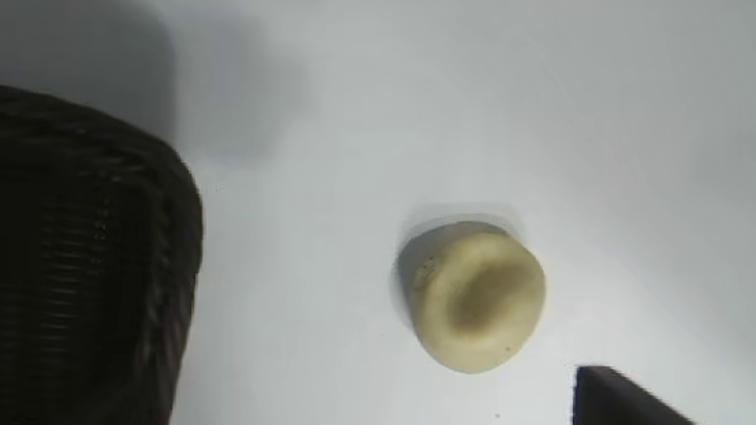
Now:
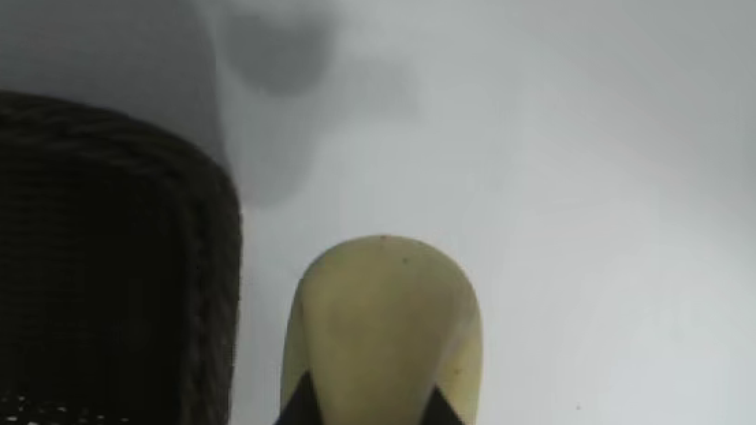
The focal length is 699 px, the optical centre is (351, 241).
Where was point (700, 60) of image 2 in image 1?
[586, 109]
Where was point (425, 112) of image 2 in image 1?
[351, 141]
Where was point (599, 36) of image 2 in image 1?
[503, 83]
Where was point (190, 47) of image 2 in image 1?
[131, 68]
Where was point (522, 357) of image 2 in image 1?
[433, 368]
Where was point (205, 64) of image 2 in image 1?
[145, 86]
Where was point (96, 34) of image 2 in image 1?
[36, 51]
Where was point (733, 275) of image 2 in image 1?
[612, 295]
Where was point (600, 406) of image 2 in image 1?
[501, 413]
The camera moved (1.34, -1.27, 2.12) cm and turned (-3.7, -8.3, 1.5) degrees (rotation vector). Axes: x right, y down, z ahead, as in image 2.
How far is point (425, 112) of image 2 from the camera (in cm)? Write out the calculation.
In image 1: (351, 141)
Lens distortion: small
Corrected for the turn = (351, 141) rotated by (3.7, 8.3, -1.5) degrees = (450, 92)
Shift in x = 450 - 425 = 25 px
Pixels from centre = 450 - 351 = 99 px
Depth = (focal length * move right - pixels from centre * move ahead) / shift = (699 * 1.34 - 99 * 2.12) / 25 = (936.66 - 209.88) / 25 = 726.78 / 25 = 29.1 cm
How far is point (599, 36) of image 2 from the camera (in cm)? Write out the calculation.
In image 1: (503, 83)
Lens distortion: small
Corrected for the turn = (503, 83) rotated by (3.7, 8.3, -1.5) degrees = (612, 21)
Shift in y = 21 - 36 = -15 px
Pixels from centre = 21 - 241 = -220 px
Depth = (focal length * move down - pixels from centre * move ahead) / shift = (699 * (-1.27) - (-220) * 2.12) / (-15) = (-887.73 - (-466.4)) / (-15) = -421.33 / (-15) = 28.1 cm
